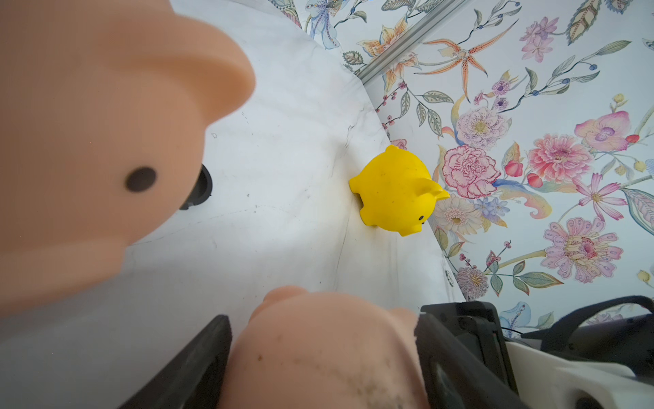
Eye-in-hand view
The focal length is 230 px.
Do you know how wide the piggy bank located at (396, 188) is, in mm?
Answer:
109 millimetres
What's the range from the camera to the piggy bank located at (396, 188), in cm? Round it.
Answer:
30 centimetres
